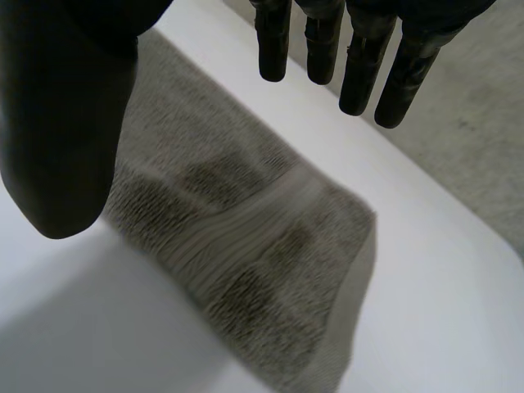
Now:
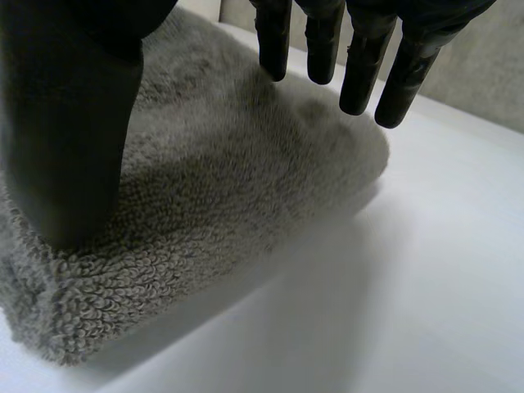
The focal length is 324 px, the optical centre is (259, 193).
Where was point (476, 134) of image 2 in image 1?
[297, 83]
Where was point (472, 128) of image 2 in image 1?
[296, 78]
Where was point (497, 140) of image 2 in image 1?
[310, 91]
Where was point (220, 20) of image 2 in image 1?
out of view
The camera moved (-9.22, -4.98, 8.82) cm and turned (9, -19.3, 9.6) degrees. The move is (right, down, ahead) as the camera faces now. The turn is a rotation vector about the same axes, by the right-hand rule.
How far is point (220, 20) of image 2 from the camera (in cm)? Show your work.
In image 1: out of view, so can't triangulate
Depth ≈ 88.3 cm
